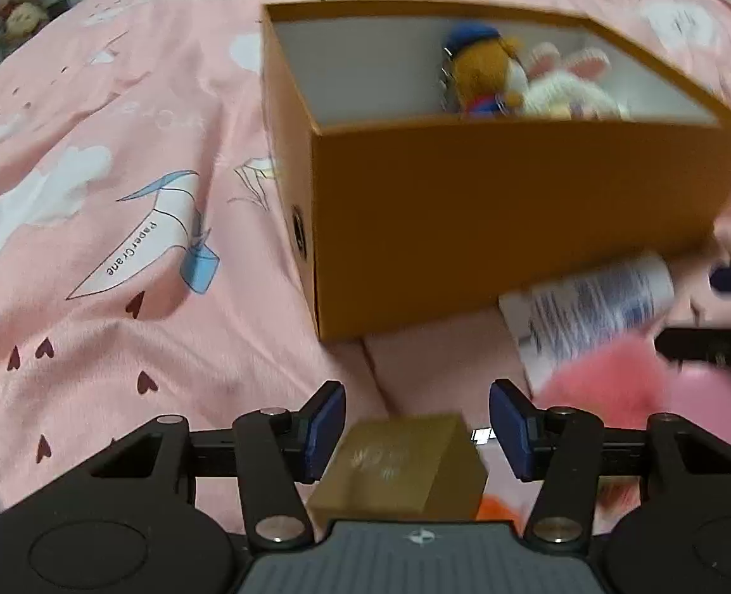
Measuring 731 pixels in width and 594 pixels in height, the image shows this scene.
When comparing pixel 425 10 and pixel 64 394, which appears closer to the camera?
pixel 64 394

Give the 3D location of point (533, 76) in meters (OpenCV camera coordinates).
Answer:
(0.127, -0.172, 0.322)

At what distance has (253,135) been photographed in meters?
0.393

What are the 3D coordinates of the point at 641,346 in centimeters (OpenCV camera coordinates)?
(14.8, 2.8, 22.3)

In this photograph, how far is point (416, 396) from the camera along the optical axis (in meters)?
0.242

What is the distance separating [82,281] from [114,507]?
8.72 inches

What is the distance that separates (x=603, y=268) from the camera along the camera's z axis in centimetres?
25.6

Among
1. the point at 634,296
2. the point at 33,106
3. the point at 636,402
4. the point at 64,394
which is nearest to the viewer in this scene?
the point at 64,394

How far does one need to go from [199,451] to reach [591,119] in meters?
0.188

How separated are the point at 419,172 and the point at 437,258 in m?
0.050

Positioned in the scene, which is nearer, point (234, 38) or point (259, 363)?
point (259, 363)

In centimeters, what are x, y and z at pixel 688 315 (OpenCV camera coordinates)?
(20.3, 1.3, 24.9)

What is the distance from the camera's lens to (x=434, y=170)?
6.88 inches

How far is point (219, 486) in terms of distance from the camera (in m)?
0.172

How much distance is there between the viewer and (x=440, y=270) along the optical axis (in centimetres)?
21.9

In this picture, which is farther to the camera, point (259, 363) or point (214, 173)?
point (214, 173)

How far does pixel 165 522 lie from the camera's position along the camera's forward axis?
6.0 cm

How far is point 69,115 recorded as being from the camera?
38.6cm

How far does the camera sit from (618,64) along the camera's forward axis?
12.85 inches

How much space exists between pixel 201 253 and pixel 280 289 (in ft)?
0.267

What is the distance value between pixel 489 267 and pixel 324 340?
0.090 m

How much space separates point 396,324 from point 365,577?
191mm

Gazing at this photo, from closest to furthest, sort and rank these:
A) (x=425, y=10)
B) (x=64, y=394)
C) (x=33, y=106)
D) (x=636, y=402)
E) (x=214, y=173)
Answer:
(x=64, y=394) < (x=636, y=402) < (x=425, y=10) < (x=214, y=173) < (x=33, y=106)
